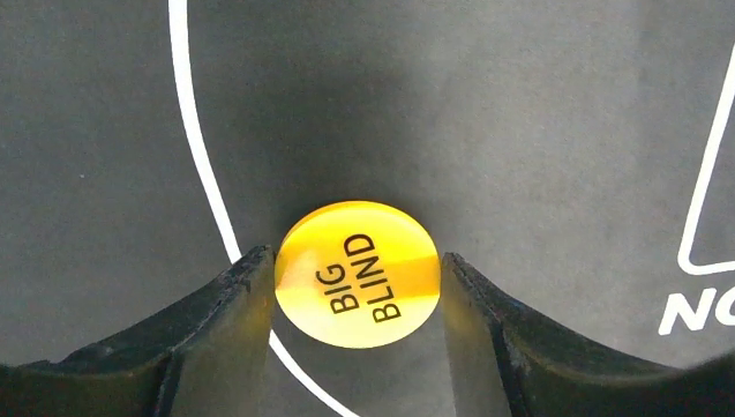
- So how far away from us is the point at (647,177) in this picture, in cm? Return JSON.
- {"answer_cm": 15.6}
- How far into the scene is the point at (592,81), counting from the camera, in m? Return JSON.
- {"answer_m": 0.137}
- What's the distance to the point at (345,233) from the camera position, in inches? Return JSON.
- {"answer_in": 5.4}
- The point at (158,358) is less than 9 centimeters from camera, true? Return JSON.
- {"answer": true}
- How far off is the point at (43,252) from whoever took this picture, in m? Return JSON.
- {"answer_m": 0.157}
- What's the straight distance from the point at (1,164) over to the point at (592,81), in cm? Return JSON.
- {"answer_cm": 16.8}
